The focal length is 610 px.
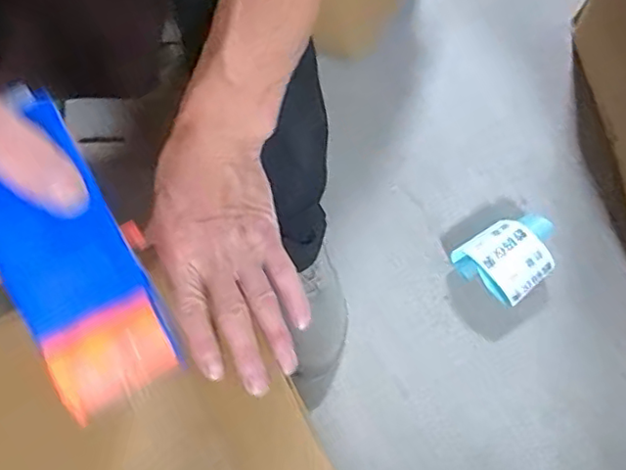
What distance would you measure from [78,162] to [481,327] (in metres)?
0.650

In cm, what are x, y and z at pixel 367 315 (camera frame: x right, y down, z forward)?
(7.5, 11.1, 83.5)

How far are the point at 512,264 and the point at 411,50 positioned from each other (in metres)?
0.448

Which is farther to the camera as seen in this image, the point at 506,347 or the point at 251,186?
the point at 506,347

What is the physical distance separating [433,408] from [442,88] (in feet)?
1.766

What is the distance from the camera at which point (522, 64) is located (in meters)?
1.057

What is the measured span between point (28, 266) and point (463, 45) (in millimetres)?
953

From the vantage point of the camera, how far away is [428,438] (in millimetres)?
759

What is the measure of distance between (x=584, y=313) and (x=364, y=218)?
1.082ft

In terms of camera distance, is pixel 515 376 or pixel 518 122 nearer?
pixel 515 376

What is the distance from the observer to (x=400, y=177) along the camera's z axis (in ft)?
3.054

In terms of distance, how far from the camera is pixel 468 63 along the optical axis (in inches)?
41.69

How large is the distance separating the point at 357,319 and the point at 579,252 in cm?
33.4

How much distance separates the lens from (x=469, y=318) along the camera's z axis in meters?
0.827

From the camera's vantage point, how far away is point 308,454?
35.9cm

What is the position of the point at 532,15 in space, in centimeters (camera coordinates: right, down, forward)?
(40.5, -40.5, 112.1)

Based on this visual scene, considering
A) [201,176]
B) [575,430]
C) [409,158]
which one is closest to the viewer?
[201,176]

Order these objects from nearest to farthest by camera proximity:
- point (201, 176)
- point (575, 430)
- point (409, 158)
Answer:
point (201, 176)
point (575, 430)
point (409, 158)

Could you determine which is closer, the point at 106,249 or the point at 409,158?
the point at 106,249

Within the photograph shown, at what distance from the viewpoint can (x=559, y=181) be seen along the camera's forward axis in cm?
93.3

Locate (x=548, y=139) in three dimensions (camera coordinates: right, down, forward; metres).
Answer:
(0.376, -0.153, 0.972)

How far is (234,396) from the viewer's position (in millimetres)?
380

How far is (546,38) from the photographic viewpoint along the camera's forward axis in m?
1.089
